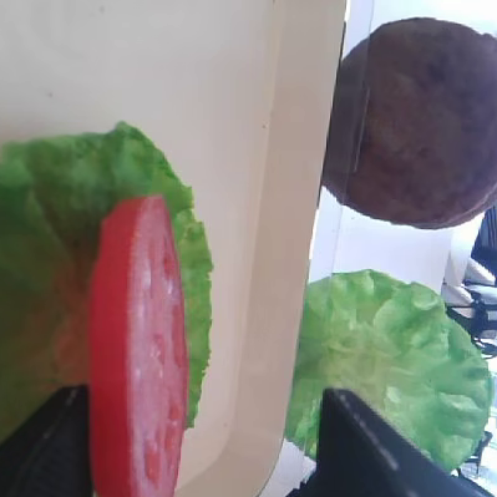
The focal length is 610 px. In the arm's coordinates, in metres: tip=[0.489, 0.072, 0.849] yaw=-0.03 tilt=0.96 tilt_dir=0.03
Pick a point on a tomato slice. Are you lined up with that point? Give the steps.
Tomato slice: pixel (136, 310)
Where the gripper would land if it went straight down: (30, 348)
Gap right in the picture ≈ -0.010 m (measured parallel to the ground, though from here the point appears right of the landing spot)
Gap up in the picture ≈ 0.023 m
Picture right, in the arm's axes = (cos(yaw), sin(yaw)) = (cos(-0.03), sin(-0.03)) = (1.000, -0.030)
Picture up, in the arm's axes = (-sin(yaw), cos(yaw)) = (0.030, 1.000)
Move = gap right * picture right + gap up * picture up = -0.010 * (1.000, -0.030) + 0.023 * (0.030, 1.000) = (-0.009, 0.023) m
Goal = tip + move = (0.489, 0.072) + (-0.009, 0.023) = (0.480, 0.095) m
Distance to move = sqrt((-0.009)^2 + 0.023^2) = 0.025 m
Lined up (within 0.02 m)? 0.025 >= 0.02, so no
